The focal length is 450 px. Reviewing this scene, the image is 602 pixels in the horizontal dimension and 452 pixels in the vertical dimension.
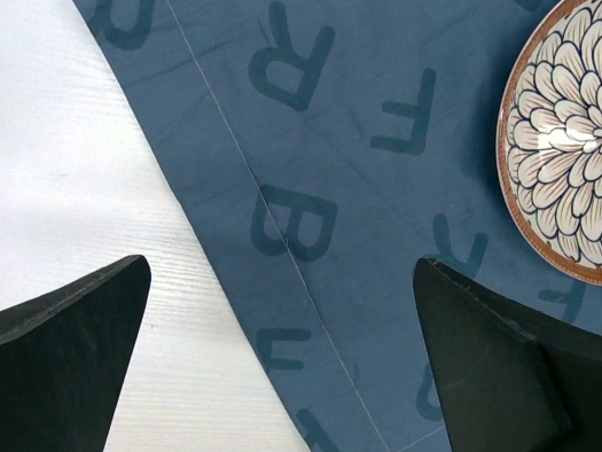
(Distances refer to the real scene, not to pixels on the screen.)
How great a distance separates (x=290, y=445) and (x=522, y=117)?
0.280 m

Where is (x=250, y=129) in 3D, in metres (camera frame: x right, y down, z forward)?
(-0.032, -0.062, 0.283)

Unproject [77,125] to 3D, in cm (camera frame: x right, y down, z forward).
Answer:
(-13.8, -6.2, 27.2)

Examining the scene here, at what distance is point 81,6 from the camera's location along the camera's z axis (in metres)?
0.252

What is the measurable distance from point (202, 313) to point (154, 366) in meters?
0.050

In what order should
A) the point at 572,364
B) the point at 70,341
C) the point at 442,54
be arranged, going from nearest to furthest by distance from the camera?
the point at 572,364 < the point at 70,341 < the point at 442,54

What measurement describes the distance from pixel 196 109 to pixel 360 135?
0.106 metres

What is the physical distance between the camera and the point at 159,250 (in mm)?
292

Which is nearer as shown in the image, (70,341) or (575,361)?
(575,361)

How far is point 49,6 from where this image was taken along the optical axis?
0.258 meters

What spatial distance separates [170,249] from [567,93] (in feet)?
0.939

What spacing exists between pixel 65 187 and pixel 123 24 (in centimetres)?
10.6

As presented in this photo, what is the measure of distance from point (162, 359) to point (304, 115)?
0.190 metres

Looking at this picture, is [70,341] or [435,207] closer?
[70,341]

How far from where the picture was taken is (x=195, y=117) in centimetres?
27.8

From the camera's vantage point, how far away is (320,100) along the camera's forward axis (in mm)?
285

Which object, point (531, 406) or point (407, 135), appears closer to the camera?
point (531, 406)

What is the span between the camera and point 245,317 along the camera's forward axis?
0.305 m

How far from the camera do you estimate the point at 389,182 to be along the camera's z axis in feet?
0.982

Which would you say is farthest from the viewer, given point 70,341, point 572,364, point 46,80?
point 46,80

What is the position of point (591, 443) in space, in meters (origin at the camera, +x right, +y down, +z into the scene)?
(0.041, 0.031, 0.064)

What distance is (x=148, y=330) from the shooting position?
0.301m

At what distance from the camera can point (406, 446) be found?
0.338 m
